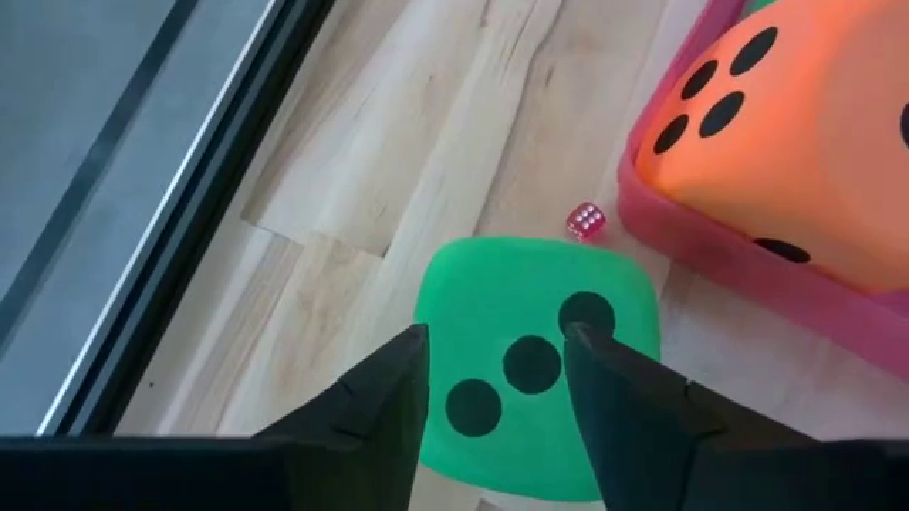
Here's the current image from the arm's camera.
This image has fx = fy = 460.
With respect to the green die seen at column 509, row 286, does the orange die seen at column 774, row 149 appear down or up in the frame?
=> up
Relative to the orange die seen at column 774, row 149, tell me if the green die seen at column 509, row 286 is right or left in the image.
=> left
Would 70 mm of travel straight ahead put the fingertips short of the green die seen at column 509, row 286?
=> Nope
